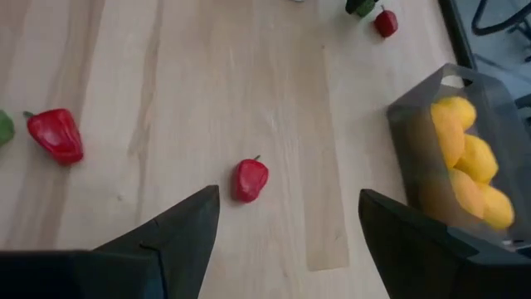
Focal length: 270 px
### To make the red pepper at [52, 128] as far from the camera as the yellow lemon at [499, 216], which way would the red pepper at [52, 128] need to move, away from the camera or toward the camera?
away from the camera

### Splitting the image with a vertical line between the red pepper at [52, 128] and the yellow lemon, is the red pepper at [52, 128] in the right or left part?
left

### Cropping steadily from the left border, which object starts losing pixels first: the red pepper at [52, 128] or the yellow lemon?
the red pepper

### Pulled directly away from the camera, would the yellow fruit at [458, 104] lead the way ahead of the red pepper at [52, 128]?
yes

### To find the yellow fruit at [458, 104] in the image after spotting the green pepper at [6, 123], should I look left or right?
right

### If the green pepper at [6, 123] is ranked as more distant from the camera than the yellow lemon, is that ranking wrong or correct?
wrong

